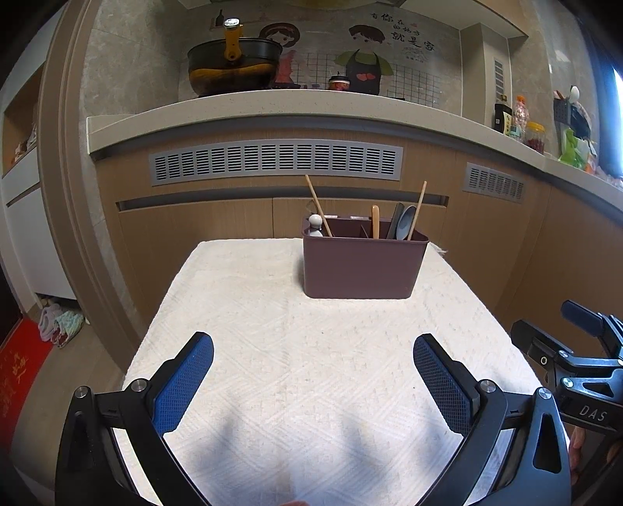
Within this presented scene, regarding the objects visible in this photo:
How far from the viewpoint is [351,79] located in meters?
0.816

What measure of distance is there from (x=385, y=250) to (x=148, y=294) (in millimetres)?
700

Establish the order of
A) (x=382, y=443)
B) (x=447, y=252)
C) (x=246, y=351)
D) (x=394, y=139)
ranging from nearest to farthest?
(x=382, y=443), (x=246, y=351), (x=394, y=139), (x=447, y=252)

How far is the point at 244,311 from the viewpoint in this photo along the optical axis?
0.338 m

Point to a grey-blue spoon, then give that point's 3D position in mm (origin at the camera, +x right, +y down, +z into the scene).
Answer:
[407,223], at (160, -67, 379)

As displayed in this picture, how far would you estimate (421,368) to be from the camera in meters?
0.096

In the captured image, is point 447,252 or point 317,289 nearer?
point 317,289

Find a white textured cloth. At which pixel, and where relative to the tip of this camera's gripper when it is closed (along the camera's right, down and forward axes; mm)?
(296, 350), offset (-20, 73, 151)

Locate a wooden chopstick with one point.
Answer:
[318,206]

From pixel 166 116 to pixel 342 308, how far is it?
1.717ft

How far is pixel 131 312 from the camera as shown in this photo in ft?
2.038

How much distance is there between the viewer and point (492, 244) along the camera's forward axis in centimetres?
61.4

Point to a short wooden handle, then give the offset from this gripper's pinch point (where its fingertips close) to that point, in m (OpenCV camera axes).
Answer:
(375, 222), offset (0.103, -0.101, 0.250)

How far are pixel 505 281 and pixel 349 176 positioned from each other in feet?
2.445

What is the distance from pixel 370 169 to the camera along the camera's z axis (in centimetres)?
49.6

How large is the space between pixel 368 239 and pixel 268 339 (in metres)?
0.188

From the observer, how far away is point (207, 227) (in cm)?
53.9

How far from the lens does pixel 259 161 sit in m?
0.473

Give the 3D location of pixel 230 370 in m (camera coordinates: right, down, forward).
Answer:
(-0.096, 0.125, 0.249)

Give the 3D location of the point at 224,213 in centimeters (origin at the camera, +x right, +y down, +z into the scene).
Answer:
(-20.7, -11.5, 52.7)

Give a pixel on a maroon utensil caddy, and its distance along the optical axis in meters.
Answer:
(364, 269), 0.344 meters

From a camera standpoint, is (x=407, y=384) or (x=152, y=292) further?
(x=152, y=292)
